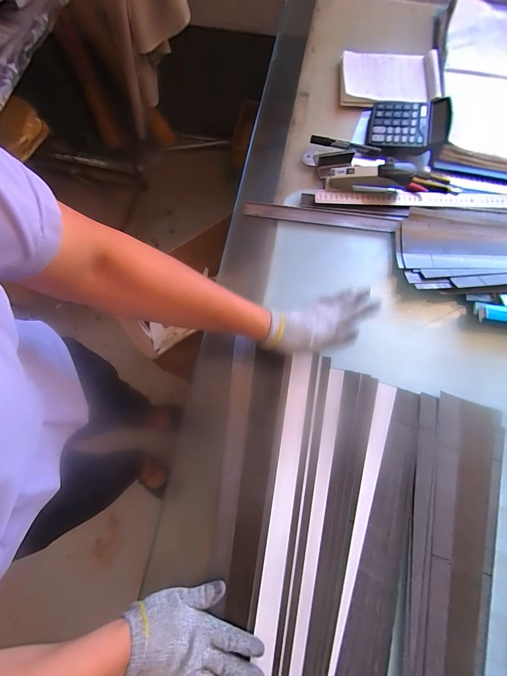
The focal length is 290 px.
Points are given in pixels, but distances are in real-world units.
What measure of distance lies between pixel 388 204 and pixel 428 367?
0.317 m

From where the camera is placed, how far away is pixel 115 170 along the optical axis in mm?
1515

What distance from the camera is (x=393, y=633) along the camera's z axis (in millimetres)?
366

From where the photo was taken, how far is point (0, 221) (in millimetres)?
197

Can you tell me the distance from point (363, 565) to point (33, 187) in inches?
21.92

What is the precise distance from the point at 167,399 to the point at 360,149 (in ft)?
3.662

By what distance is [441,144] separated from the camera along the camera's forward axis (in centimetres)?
57.4

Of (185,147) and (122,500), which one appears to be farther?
(185,147)

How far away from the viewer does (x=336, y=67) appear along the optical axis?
68.8cm

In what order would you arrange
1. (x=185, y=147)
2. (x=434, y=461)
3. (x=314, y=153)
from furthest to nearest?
(x=185, y=147), (x=314, y=153), (x=434, y=461)

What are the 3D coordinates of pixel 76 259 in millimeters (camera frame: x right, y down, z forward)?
(-173, -77, 281)

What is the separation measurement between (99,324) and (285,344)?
1.209m

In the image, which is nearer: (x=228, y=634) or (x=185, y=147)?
(x=228, y=634)

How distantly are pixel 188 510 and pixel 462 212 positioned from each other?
46.61 inches

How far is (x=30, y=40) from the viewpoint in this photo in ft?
2.463

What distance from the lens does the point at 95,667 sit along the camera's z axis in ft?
0.950

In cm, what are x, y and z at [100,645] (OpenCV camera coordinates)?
(-16.0, 32.2, 30.1)

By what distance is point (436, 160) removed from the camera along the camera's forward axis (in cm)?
58.5

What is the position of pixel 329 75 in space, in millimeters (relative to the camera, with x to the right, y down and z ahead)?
(184, -634, 692)

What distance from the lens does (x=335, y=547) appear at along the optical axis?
0.394m

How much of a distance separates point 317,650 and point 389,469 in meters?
0.244

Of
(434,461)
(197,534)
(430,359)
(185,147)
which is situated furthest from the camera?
(185,147)

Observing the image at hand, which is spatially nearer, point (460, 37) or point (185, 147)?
point (460, 37)
